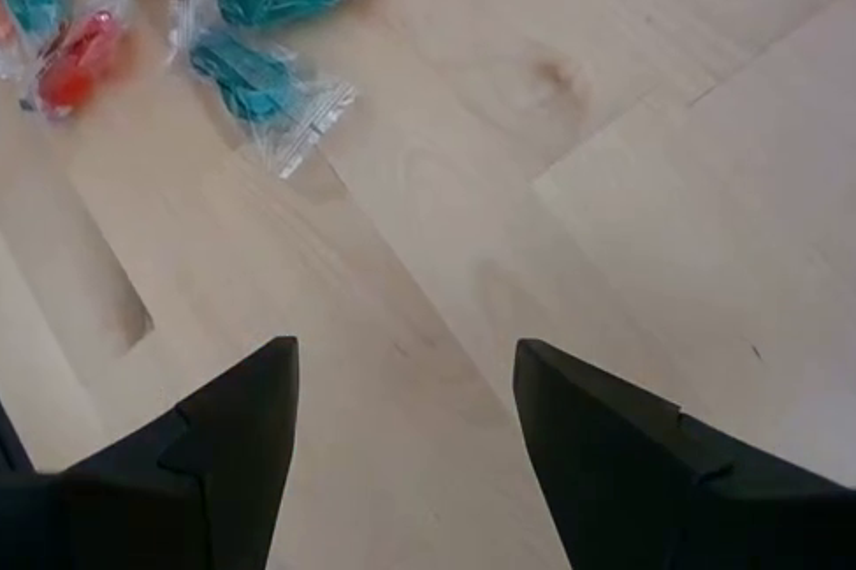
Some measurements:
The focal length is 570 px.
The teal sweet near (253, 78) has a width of 0.022 meters.
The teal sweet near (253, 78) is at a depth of 0.199 meters.
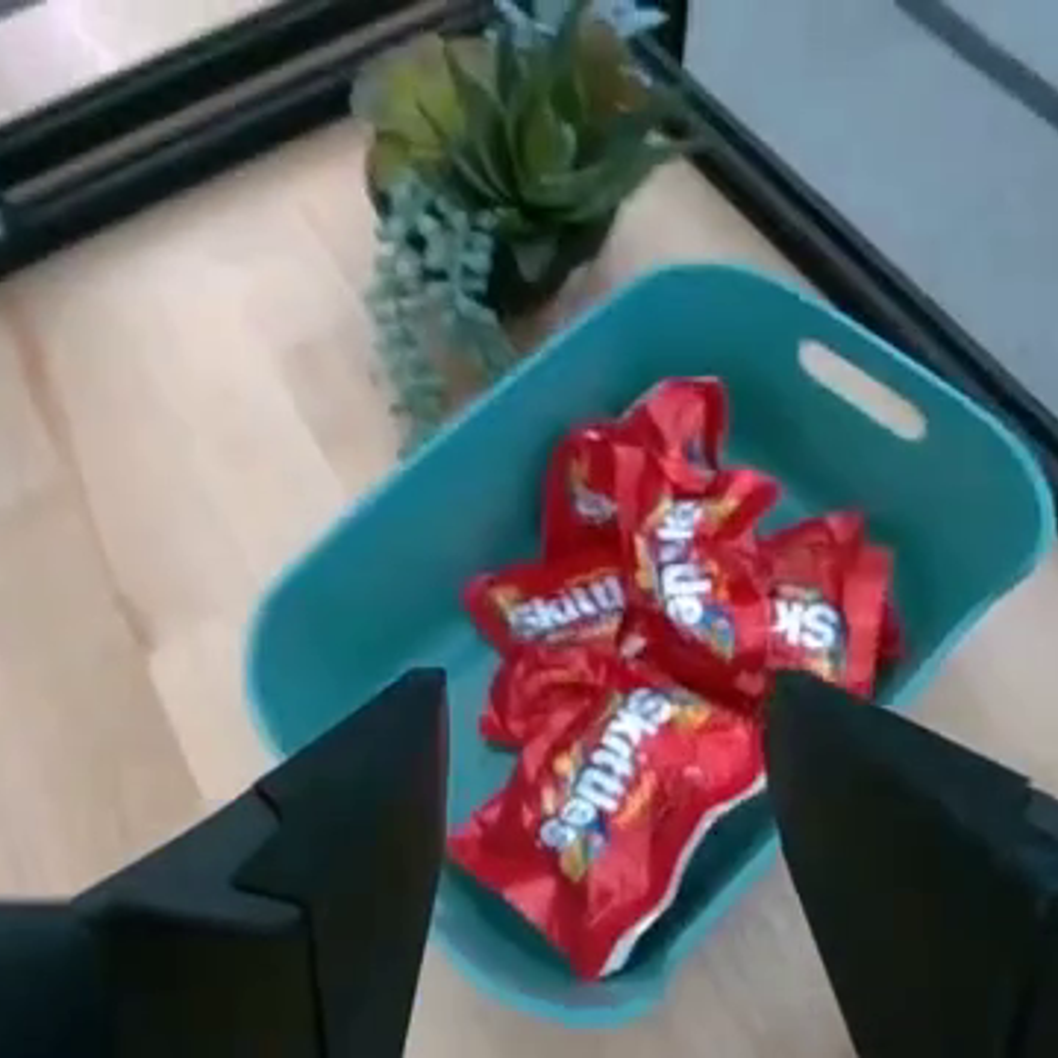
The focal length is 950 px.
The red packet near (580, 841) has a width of 0.079 meters.
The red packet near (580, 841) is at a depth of 0.267 meters.
